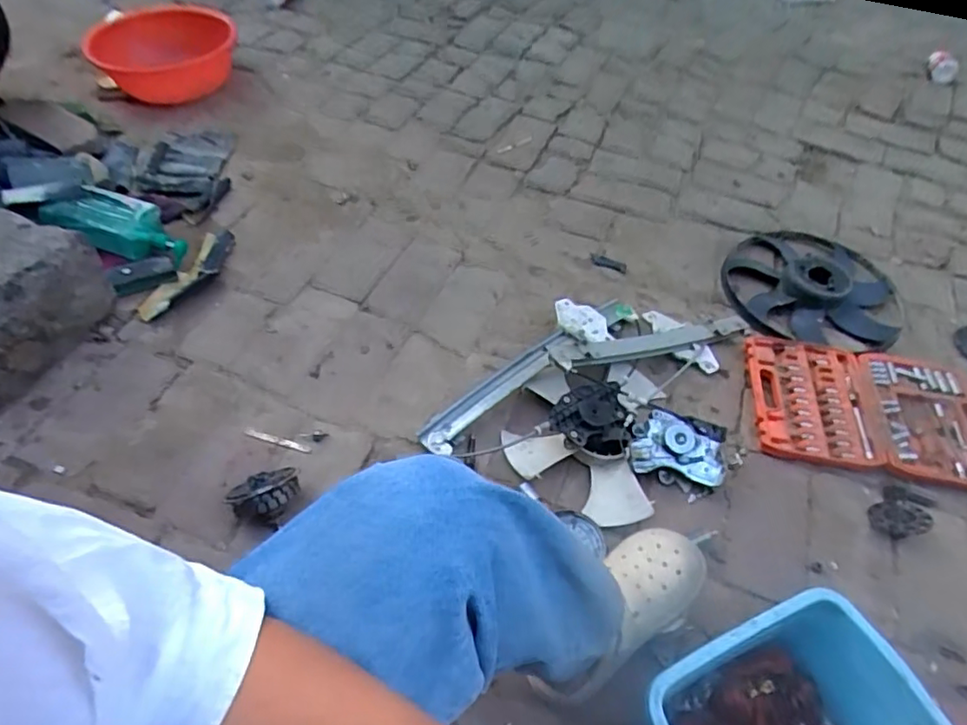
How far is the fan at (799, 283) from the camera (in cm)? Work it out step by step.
Opposite edges: (719, 273), (900, 306)
Real span ≈ 36.3 cm
Span in the image = sqrt((900 - 719)^2 + (306 - 273)^2) = 184 px
Focal length ≈ 580 px
Distance = focal length * real span / span in the image = 580 * 36.3 / 184 = 114.4 cm
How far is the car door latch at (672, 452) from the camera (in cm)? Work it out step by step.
Opposite edges: (629, 446), (727, 466)
Real span ≈ 15.2 cm
Span in the image = sqrt((727 - 629)^2 + (466 - 446)^2) = 100 px
Distance = focal length * real span / span in the image = 580 * 15.2 / 100 = 88.2 cm
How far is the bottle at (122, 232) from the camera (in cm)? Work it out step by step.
Opposite edges: (38, 207), (186, 251)
Real span ≈ 31.5 cm
Span in the image = sqrt((186 - 38)^2 + (251 - 207)^2) = 154 px
Distance = focal length * real span / span in the image = 580 * 31.5 / 154 = 118.6 cm
